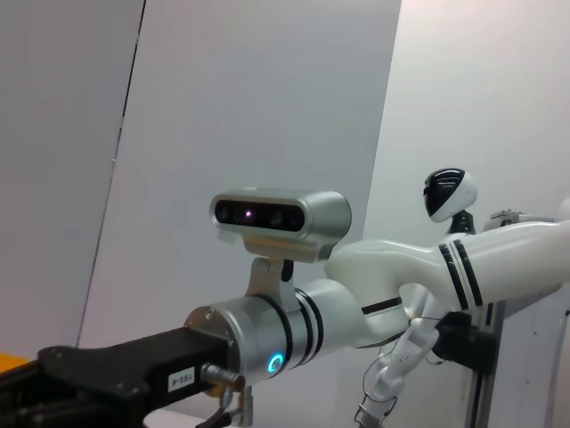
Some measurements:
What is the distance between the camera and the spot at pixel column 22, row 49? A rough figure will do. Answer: It's 61 cm away.
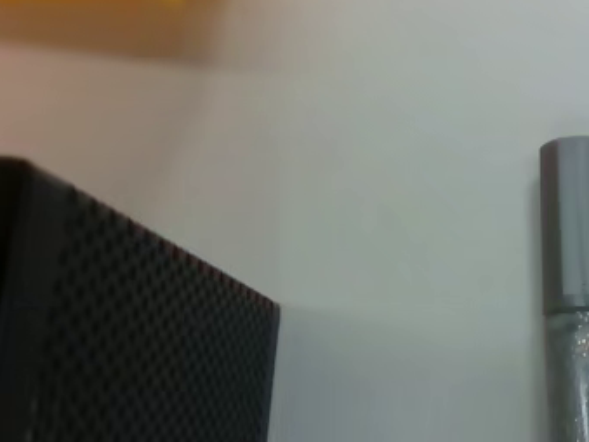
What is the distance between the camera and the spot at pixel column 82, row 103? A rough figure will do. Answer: It's 23 cm away.
